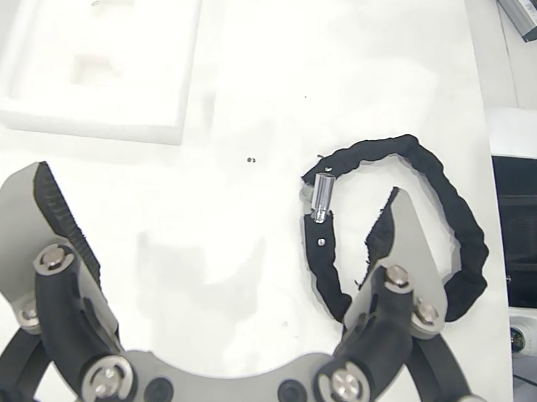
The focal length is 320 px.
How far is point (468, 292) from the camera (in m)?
0.296
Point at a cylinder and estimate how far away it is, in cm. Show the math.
Position in the image: (320, 197)
Edges: (317, 223), (325, 173)
Size in pixels = √((325 − 317)² + (223 − 173)²) = 51 px
True size ≈ 5.0 cm
Depth = focal length × true size ÷ size in pixels = 320 × 5.0 ÷ 51 = 31.4 cm
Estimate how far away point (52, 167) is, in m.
0.339
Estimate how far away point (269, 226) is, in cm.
33.0
